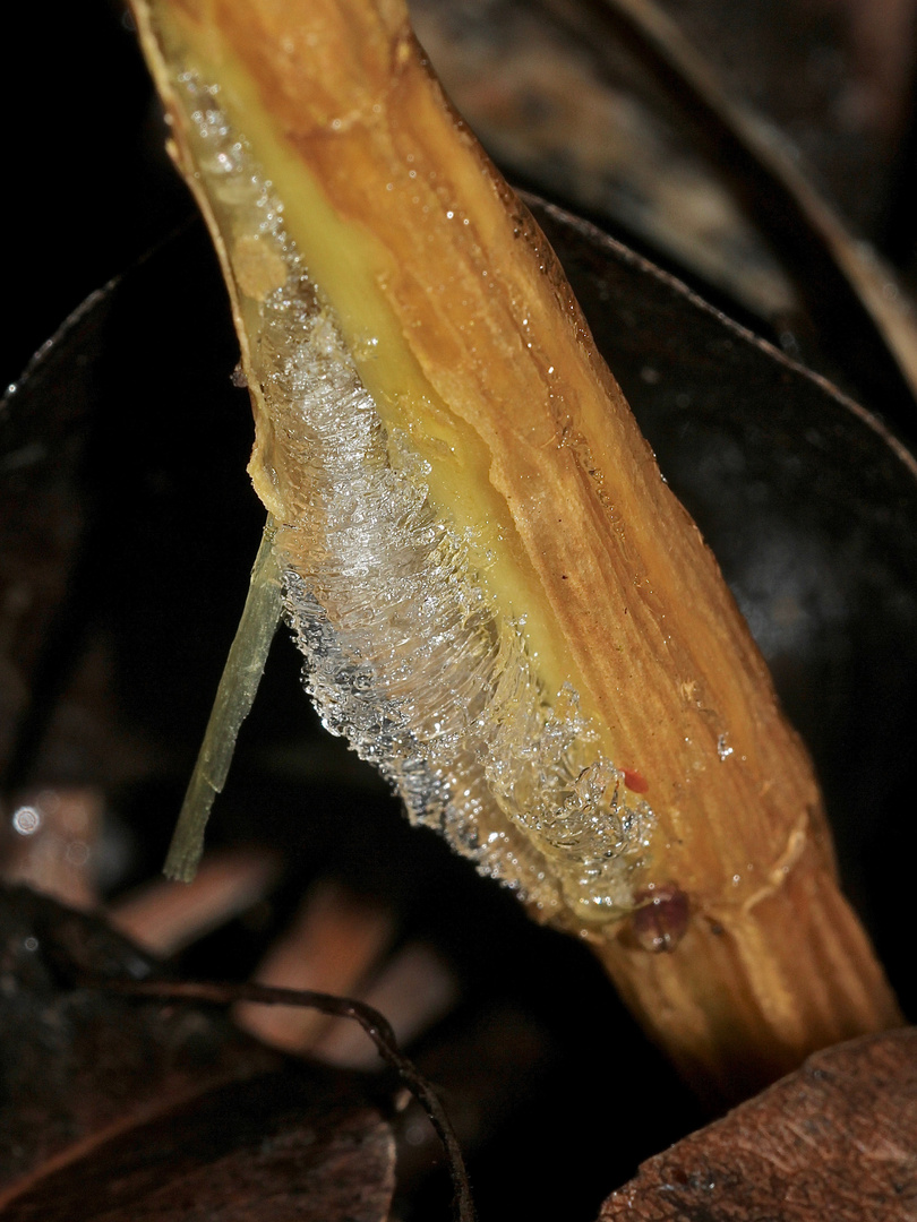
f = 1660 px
How far into the scene is the spot at column 508, row 311, counting from the camera?
A: 5 cm
B: 3 cm
-> A
Estimate the true distance between the spot at column 508, row 311 and the spot at column 812, row 999.
A: 3 cm
B: 2 cm
C: 5 cm
-> A
From this vantage point, how far off is the frost crystal?
A: 9 cm
B: 3 cm
C: 5 cm
-> C
